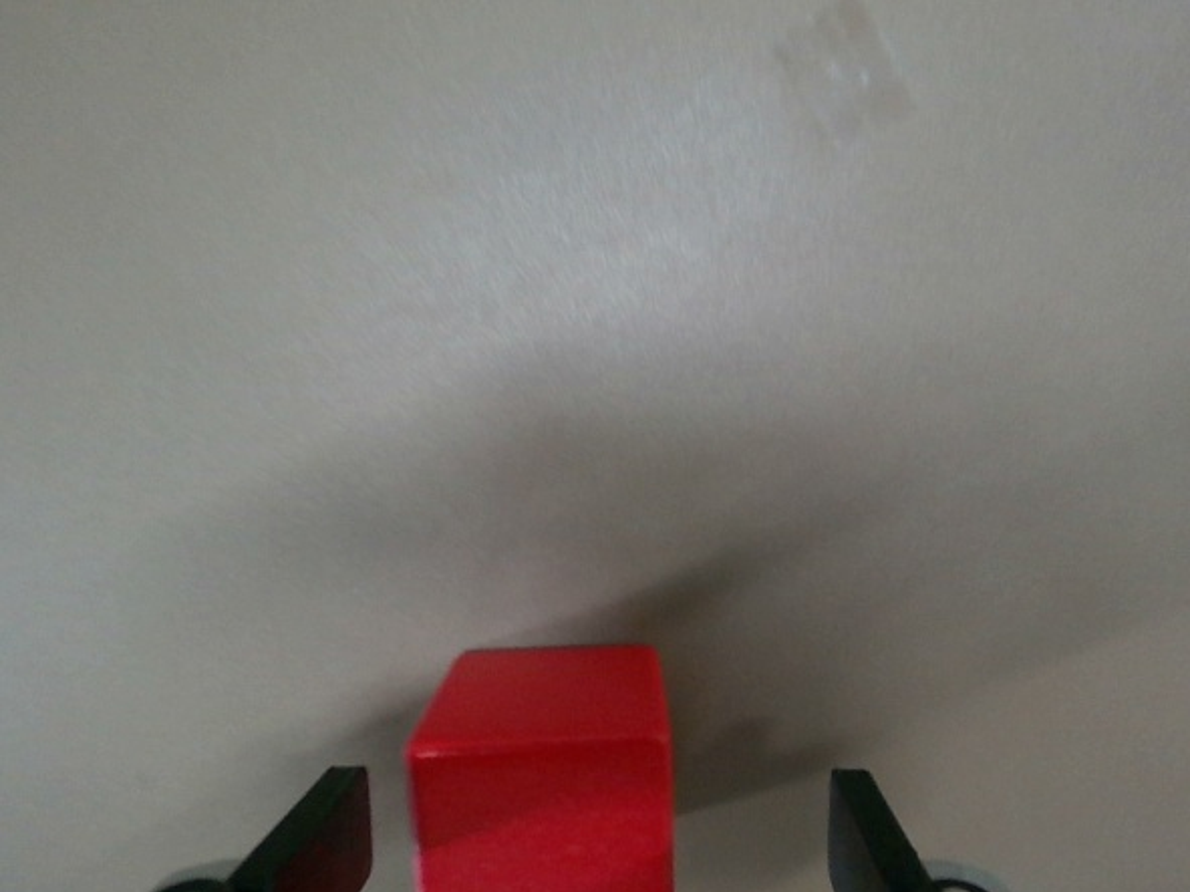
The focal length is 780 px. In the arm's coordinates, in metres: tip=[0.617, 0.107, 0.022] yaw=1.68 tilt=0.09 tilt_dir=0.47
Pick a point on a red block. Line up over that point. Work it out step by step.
Red block: pixel (540, 802)
Spot straight below the gripper: (601, 787)
Gap right in the image ~ -0.010 m
Gap up in the image ~ 0.010 m
Image right, in the arm's axes = (cos(yaw), sin(yaw)) = (cos(1.68), sin(1.68)) = (-0.109, 0.994)
Image up, in the arm's axes = (-sin(yaw), cos(yaw)) = (-0.994, -0.109)
Move = gap right * image right + gap up * image up = -0.010 * (-0.109, 0.994) + 0.010 * (-0.994, -0.109) = (-0.009, -0.011) m
Goal = tip + move = (0.617, 0.107) + (-0.009, -0.011) = (0.608, 0.096) m
Distance to move = sqrt((-0.009)**2 + (-0.011)**2) = 0.014 m
Lined up already (within 0.02 m)? 0.014 < 0.02, so yes
